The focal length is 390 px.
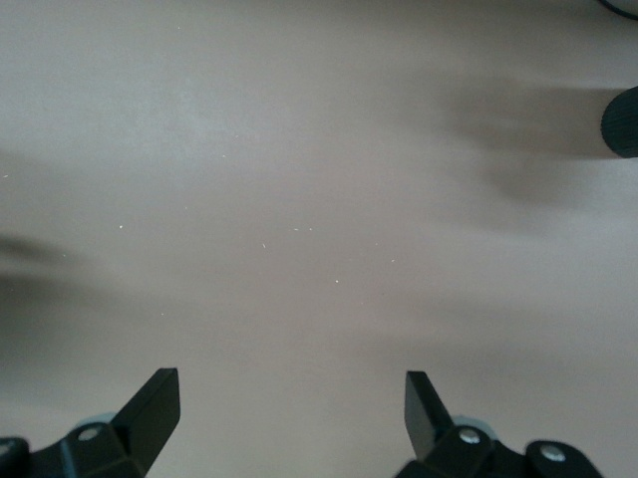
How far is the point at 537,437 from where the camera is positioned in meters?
0.60

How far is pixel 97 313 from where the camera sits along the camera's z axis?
1.963 feet

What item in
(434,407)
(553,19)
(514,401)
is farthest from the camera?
(514,401)

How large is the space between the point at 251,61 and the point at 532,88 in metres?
0.40

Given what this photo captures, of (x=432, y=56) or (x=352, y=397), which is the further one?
(x=352, y=397)

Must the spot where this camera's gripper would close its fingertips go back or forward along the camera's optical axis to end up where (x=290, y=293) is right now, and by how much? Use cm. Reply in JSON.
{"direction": "forward", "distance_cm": 42.1}

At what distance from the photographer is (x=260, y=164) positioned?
0.56m

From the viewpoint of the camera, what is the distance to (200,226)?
57.6 cm

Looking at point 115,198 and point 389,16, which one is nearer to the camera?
point 389,16

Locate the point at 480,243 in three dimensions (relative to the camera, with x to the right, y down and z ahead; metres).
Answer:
(0.235, 0.004, 0.566)

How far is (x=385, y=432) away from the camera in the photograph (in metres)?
0.61

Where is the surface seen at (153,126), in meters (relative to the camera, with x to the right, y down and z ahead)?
(-0.246, -0.166, 0.559)

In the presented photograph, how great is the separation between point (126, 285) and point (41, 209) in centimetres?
17.0

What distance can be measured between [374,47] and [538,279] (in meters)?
0.41

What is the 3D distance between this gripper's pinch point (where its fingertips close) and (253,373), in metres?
0.47

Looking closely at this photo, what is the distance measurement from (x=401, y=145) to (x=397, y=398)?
0.39m

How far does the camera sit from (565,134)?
1.781ft

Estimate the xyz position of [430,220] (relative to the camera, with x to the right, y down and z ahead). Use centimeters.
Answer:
(15.9, -2.9, 56.4)

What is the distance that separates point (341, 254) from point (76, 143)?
42.5cm

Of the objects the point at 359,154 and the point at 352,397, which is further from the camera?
the point at 352,397

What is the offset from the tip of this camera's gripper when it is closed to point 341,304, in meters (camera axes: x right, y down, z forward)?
(0.041, 0.037, 0.421)

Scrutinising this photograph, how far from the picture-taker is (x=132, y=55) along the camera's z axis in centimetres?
54.7

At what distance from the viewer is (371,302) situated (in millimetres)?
583

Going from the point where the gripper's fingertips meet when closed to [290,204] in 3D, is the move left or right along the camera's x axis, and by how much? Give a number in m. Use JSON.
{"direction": "left", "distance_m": 0.035}

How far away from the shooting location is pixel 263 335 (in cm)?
59.5

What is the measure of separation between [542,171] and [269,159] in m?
0.39

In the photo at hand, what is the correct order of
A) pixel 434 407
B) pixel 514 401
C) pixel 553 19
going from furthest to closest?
pixel 514 401, pixel 553 19, pixel 434 407
